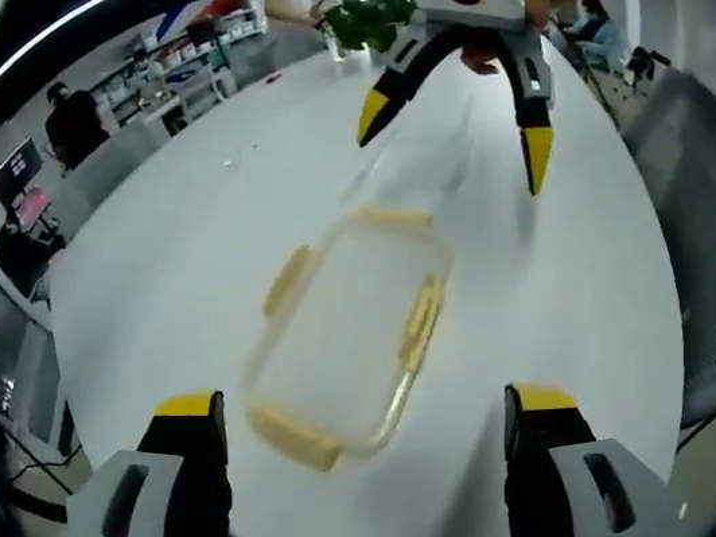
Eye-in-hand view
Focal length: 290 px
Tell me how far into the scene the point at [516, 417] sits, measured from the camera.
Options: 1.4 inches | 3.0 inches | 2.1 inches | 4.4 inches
3.0 inches
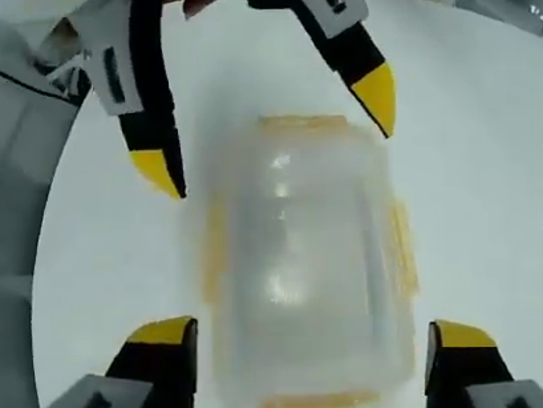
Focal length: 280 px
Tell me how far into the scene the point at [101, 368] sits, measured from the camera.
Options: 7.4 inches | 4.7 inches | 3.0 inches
7.4 inches
